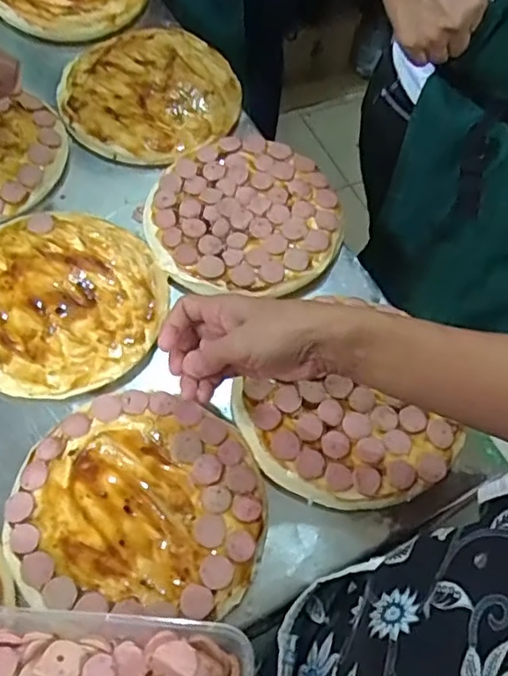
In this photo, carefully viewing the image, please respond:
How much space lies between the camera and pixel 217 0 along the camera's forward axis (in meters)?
1.100

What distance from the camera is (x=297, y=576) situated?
1.538 feet

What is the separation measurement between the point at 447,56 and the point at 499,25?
0.048 meters

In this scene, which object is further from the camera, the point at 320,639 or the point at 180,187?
the point at 180,187

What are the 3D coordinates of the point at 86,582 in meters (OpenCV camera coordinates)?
(-0.124, 0.181, 0.433)

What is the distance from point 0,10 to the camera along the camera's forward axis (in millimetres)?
761

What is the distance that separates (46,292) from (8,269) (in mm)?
43

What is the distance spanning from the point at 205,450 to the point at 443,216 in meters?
0.409

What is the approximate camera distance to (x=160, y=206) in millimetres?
628

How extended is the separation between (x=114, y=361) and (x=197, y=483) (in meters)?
0.136

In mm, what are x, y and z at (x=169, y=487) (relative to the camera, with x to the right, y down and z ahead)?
(-68, 121, 479)

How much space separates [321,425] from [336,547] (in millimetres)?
101

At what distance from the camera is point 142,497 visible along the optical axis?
472mm

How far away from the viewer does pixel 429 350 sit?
1.330 ft

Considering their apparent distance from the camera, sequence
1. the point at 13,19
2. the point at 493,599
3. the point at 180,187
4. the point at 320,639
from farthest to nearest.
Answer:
1. the point at 13,19
2. the point at 180,187
3. the point at 320,639
4. the point at 493,599

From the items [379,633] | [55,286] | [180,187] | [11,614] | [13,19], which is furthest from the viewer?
[13,19]

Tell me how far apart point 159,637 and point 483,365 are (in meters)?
0.262

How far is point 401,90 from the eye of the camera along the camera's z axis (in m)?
0.705

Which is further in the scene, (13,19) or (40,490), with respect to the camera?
(13,19)

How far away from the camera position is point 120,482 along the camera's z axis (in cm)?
47.5

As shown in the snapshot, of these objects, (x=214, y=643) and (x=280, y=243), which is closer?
(x=214, y=643)

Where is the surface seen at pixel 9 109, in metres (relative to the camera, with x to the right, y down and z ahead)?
(-0.269, -0.251, 0.669)

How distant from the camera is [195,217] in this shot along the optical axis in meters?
0.617
